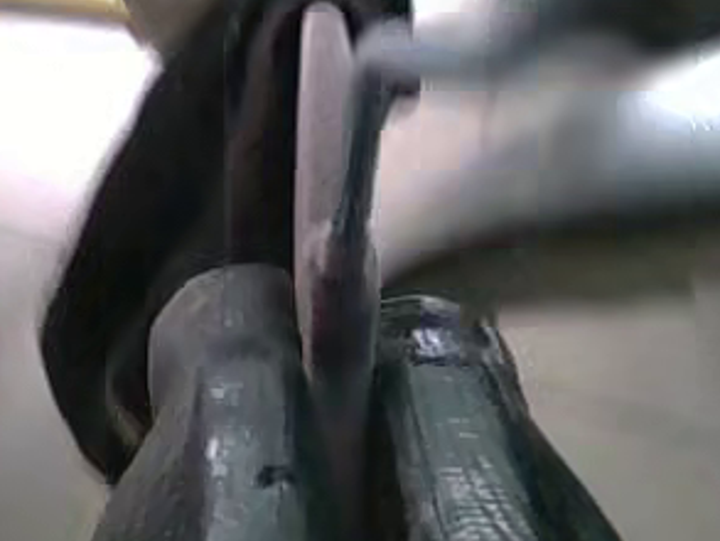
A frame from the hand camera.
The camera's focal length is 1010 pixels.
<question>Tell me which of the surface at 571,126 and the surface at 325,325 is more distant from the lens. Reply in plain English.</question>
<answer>Farther: the surface at 571,126</answer>
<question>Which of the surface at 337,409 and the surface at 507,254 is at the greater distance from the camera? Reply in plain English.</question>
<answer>I'd go with the surface at 507,254.</answer>
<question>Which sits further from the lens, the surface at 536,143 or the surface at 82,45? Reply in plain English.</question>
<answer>The surface at 82,45, it's more distant.</answer>
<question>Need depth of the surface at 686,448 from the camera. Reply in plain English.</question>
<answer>100.4 cm, roughly.</answer>
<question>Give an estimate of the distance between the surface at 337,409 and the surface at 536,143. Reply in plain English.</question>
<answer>approx 37.4 cm</answer>
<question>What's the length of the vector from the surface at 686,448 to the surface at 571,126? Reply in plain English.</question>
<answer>About 66.2 cm apart.</answer>
